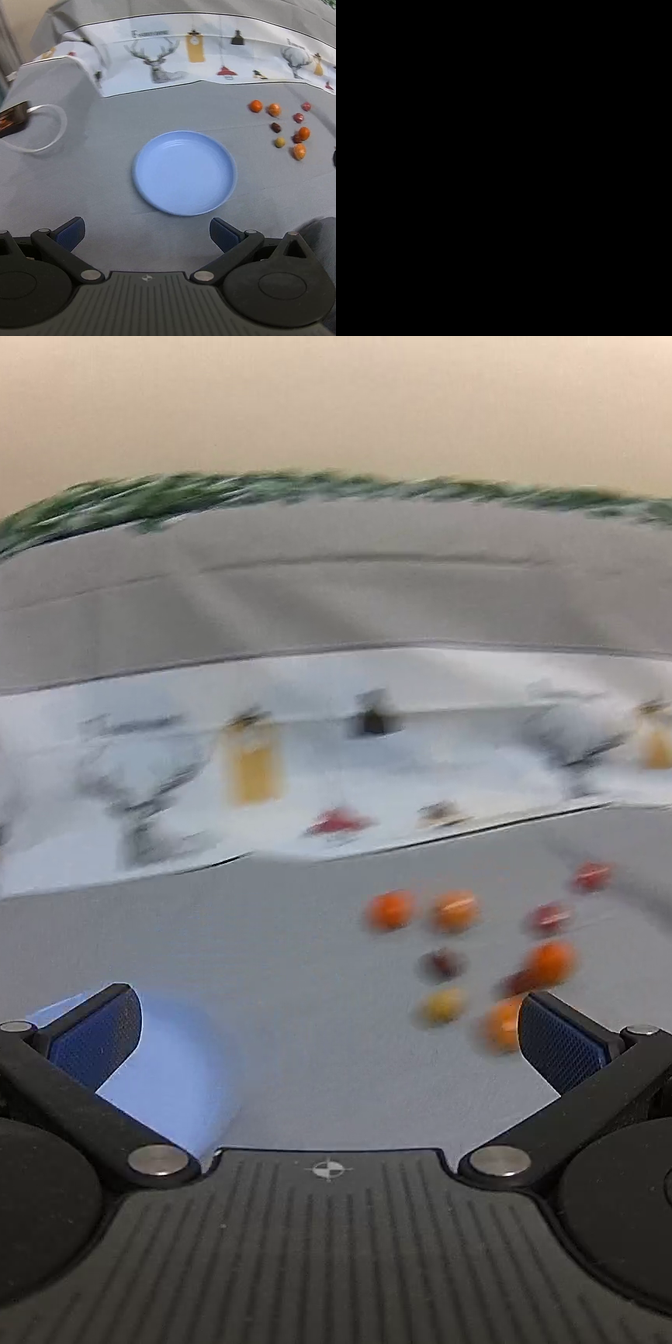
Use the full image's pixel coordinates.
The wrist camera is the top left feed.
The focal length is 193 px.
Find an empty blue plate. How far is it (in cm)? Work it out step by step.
Location: (184, 173)
Edges: (132, 173), (236, 173)
Apparent size = 236 − 132 = 104 px
True size ≈ 20.1 cm
Distance from the camera = focal length × true size ÷ apparent size = 193 × 20.1 ÷ 104 = 37.3 cm
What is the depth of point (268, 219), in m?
0.303
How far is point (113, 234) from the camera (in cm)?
31.8
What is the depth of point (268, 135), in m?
0.421
